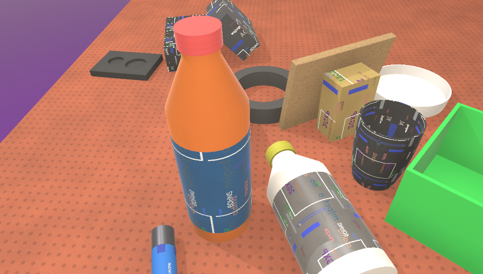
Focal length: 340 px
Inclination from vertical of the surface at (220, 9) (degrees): 48°
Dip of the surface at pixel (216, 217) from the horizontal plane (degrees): 90°
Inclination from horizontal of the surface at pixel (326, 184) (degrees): 20°
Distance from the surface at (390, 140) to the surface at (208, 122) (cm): 17.2 cm
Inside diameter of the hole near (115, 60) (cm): 2.6 cm
